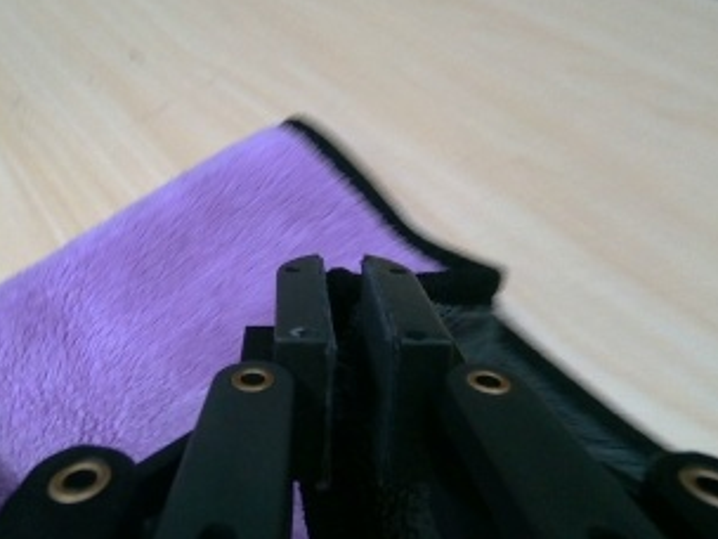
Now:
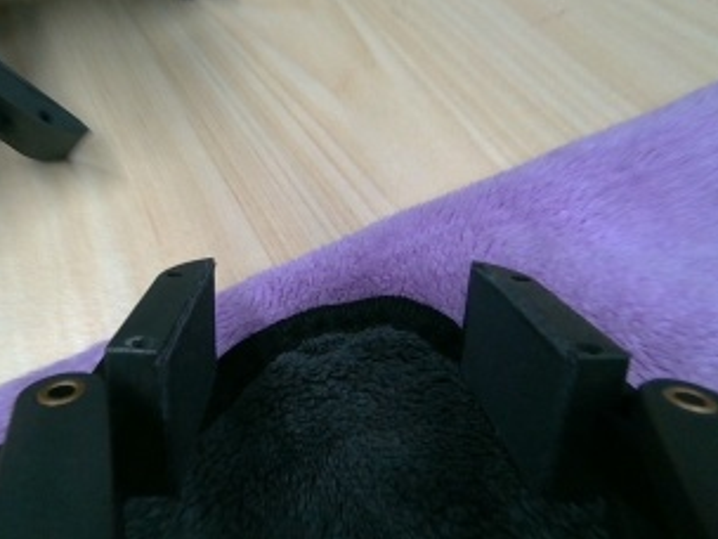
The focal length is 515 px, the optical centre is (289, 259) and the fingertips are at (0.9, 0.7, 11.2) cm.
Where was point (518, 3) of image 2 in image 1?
[129, 102]
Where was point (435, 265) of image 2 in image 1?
out of view
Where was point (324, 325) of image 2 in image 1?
out of view
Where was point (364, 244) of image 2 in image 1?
out of view
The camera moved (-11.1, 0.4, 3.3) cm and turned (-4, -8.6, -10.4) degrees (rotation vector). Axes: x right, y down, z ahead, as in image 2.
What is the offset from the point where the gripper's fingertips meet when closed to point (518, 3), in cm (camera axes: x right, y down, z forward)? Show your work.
In image 1: (129, 102)
Lens distortion: small
With the camera's turn undone = (129, 102) rotated by (4, 8.6, 10.4) degrees = (241, 48)
Disparity in x = 241 - 518 = -277 px
Pixels from centre = 241 - 289 = -48 px
Depth = (focal length · move right - pixels from centre · move ahead) / disparity = (515 · (-11.1) - (-48) · 3.3) / (-277) = (-5716.5 - (-158.4)) / (-277) = -5558.1 / (-277) = 20.1 cm
Right of the camera = (x - centre x) · depth / focal length = (518 - 289) · 20.1 / 515 = 8.9 cm
Down from the camera = (y - centre y) · depth / focal length = (3 - 259) · 20.1 / 515 = -10.0 cm
Offset = (right, down, depth) - fingertips = (8.9, -10.0, 20.1) - (0.9, 0.7, 11.2) = (8.0, -10.7, 8.9) cm
Is that point where the fingertips would close? no
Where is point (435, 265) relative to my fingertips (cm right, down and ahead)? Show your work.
In image 1: out of view, so can't triangulate
Estimated depth ≈ 11.7 cm
Right of the camera = (x - centre x) · depth / focal length = (435 - 289) · 11.7 / 515 = 3.3 cm
Down from the camera = (y - centre y) · depth / focal length = (265 - 259) · 11.7 / 515 = 0.1 cm
Offset = (right, down, depth) - fingertips = (3.3, 0.1, 11.7) - (0.9, 0.7, 11.2) = (2.4, -0.6, 0.5) cm
Is that point where the fingertips would close? maybe
